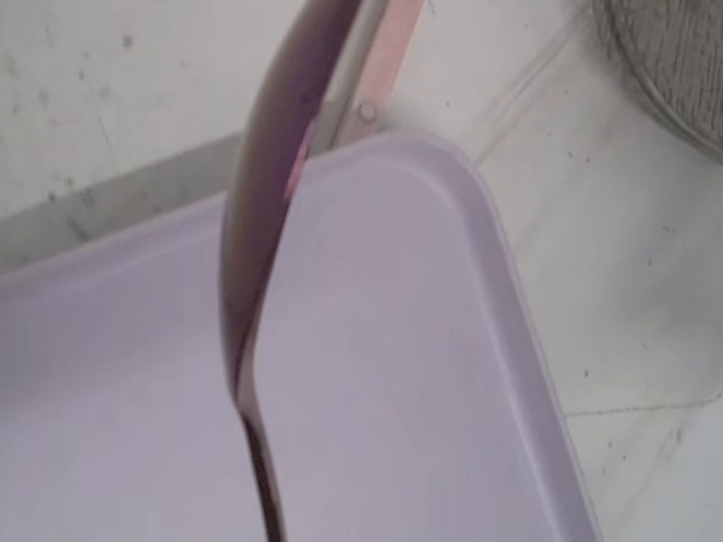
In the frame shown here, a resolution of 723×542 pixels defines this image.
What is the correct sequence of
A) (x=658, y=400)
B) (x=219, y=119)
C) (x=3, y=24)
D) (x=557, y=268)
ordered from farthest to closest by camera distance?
(x=658, y=400) → (x=557, y=268) → (x=219, y=119) → (x=3, y=24)

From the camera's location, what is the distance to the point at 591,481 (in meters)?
0.294

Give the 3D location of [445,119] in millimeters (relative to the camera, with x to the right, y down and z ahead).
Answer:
(28, -51, 266)

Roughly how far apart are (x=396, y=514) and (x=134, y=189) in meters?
0.125

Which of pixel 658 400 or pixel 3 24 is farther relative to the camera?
pixel 658 400

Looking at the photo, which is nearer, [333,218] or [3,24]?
[3,24]

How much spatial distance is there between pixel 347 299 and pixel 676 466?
16.1 centimetres

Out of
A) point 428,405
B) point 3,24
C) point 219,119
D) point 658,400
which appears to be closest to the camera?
point 3,24

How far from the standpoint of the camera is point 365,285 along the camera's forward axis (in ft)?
0.797

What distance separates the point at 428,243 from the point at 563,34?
0.350 ft

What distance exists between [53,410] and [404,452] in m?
0.112

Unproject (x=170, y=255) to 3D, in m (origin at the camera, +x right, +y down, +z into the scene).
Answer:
(-0.056, -0.004, 0.206)

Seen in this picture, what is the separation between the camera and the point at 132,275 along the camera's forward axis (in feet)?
0.656

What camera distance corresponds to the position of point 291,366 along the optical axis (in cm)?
22.5

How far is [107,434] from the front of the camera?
0.631 ft

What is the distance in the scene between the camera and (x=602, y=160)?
30.8cm

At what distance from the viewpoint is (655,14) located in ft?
1.062

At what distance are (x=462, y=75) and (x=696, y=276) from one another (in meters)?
0.135

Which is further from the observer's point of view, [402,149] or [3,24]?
[402,149]

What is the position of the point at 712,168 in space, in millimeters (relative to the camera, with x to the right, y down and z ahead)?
(147, -44, 347)

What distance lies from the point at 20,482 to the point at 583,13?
264 mm

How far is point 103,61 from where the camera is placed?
0.200 m

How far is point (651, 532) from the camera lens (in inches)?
12.19
